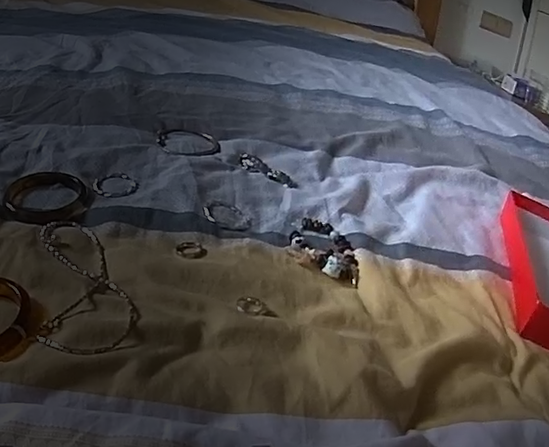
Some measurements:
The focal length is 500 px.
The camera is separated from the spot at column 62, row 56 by 818 mm.
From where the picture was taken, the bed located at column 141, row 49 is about 895 mm away.
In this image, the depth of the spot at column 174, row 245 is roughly 374 mm.
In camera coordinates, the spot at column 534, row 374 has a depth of 348 mm.
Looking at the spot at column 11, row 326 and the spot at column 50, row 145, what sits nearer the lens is the spot at column 11, row 326.
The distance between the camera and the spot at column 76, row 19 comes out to 1148 mm.
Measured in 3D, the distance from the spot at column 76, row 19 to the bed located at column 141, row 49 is 406 mm.
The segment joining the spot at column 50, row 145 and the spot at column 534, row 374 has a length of 495 mm.
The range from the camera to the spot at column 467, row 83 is 1215 mm.
